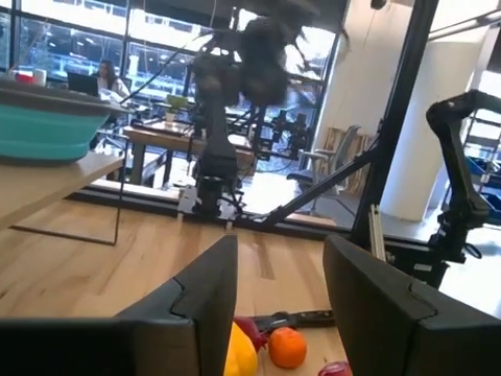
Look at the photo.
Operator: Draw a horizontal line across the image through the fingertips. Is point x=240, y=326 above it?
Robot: no
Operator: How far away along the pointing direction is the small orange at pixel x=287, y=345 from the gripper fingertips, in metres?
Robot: around 0.19 m
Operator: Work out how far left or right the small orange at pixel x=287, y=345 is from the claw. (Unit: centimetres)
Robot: 2 cm to the right
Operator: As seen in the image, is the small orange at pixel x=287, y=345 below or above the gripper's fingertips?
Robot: below
